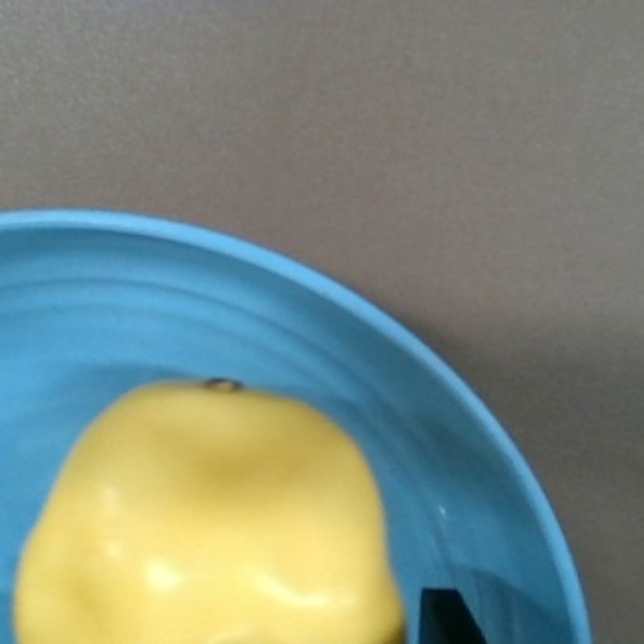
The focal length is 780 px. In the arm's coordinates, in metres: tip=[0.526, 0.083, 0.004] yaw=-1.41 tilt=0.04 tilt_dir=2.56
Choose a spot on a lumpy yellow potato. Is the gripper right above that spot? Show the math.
Lumpy yellow potato: at (211, 594)
Where the gripper would land: (206, 608)
Offset right in the picture ≈ 0.004 m
Offset up in the picture ≈ 0.020 m
Picture right, in the arm's axes = (cos(yaw), sin(yaw)) = (cos(-1.41), sin(-1.41)) = (0.160, -0.987)
Picture up, in the arm's axes = (-sin(yaw), cos(yaw)) = (0.987, 0.160)
Move = offset right * picture right + offset up * picture up = 0.004 * (0.160, -0.987) + 0.020 * (0.987, 0.160) = (0.020, -0.001) m
Target = tip + move = (0.526, 0.083) + (0.020, -0.001) = (0.546, 0.082) m
Length of the move = sqrt(0.020^2 + (-0.001)^2) = 0.02002 m
Lined up (within 0.02 m)? 0.02002 >= 0.02, so no
